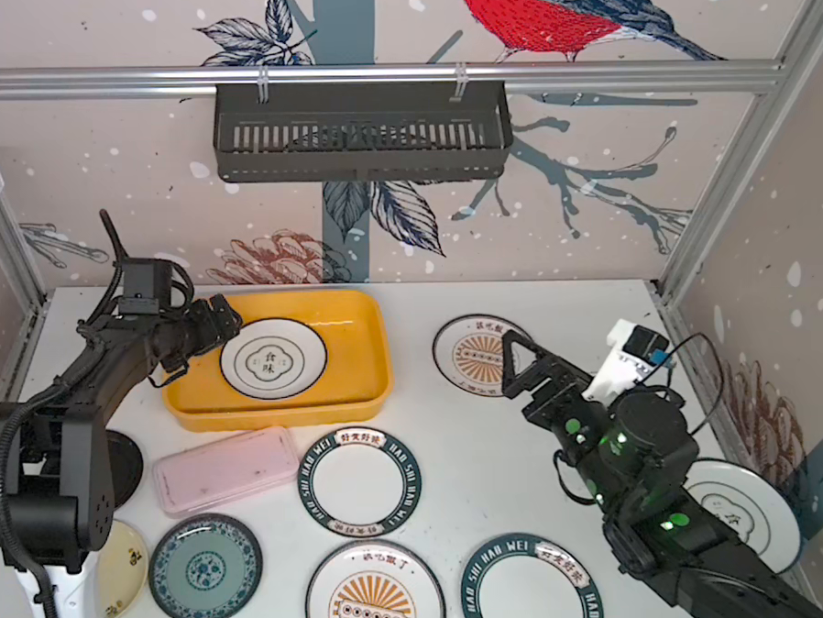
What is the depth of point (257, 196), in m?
1.130
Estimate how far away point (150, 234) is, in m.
1.178
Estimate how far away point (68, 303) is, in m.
1.230
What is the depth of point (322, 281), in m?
1.258
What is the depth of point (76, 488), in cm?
55.0
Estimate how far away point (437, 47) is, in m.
0.944
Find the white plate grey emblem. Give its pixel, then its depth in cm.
(271, 359), 110.7 cm
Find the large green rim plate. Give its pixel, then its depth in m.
(531, 601), 0.861 m
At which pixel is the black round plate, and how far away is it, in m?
(125, 466), 0.972 m
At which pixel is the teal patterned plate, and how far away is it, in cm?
(204, 568), 89.3 cm
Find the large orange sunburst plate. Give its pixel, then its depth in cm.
(376, 612), 85.2 cm
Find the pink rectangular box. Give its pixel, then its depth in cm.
(249, 463), 97.9 cm
